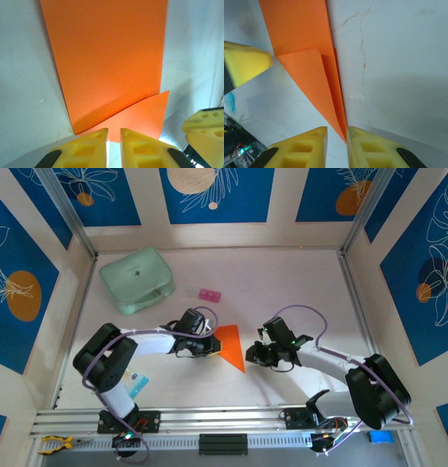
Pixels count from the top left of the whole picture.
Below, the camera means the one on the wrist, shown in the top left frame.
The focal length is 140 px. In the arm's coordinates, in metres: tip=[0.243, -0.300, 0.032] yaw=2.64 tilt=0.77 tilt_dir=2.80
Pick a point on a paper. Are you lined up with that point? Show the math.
Paper: at (108, 59)
Where the gripper would land if lowered straight down: (98, 123)
Gap right in the picture ≈ 0.012 m
Gap up in the picture ≈ 0.047 m
Picture right, in the arm's axes = (cos(yaw), sin(yaw)) = (cos(2.64), sin(2.64)) = (-0.877, 0.481)
Picture up, in the arm's axes = (-sin(yaw), cos(yaw)) = (-0.481, -0.877)
Move = gap right × picture right + gap up × picture up = 0.012 × (-0.877, 0.481) + 0.047 × (-0.481, -0.877) = (-0.033, -0.035) m
Target = tip + move = (0.243, -0.300) + (-0.033, -0.035) = (0.210, -0.335) m
Distance to move = √((-0.033)² + (-0.035)²) = 0.048 m
Lined up (within 0.02 m)? 0.048 ≥ 0.02, so no
